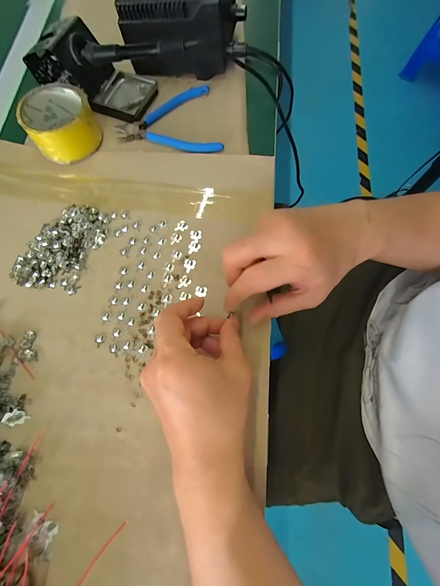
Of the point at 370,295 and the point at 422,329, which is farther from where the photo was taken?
the point at 370,295

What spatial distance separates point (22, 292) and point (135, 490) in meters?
0.246

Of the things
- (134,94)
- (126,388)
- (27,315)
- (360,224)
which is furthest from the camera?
(134,94)

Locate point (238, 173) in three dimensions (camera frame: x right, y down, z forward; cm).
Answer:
(2.4, -15.4, 34.5)

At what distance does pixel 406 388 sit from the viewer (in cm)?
30.7

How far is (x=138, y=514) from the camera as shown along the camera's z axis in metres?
0.244

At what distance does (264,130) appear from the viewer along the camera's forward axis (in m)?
0.423

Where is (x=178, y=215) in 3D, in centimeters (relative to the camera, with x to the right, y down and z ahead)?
(-5.2, -9.6, 33.4)

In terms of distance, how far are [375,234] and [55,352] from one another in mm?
347

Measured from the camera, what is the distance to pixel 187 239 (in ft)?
1.067

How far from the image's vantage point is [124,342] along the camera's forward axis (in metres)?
0.290

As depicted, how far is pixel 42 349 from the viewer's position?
0.959 feet

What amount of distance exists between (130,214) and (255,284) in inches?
8.04

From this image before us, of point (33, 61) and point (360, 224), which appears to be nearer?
point (360, 224)

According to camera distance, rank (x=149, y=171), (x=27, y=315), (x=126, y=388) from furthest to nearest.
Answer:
(x=149, y=171) > (x=27, y=315) > (x=126, y=388)

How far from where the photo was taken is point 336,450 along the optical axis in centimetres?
36.0

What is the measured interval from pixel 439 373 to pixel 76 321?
394 mm

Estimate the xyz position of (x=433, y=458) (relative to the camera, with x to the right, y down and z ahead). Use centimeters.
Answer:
(21.4, 16.6, 26.9)

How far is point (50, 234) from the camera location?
326mm

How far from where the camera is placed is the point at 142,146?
1.205 ft

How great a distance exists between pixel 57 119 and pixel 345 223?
41.9cm

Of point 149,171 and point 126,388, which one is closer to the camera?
point 126,388

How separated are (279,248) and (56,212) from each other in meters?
0.292
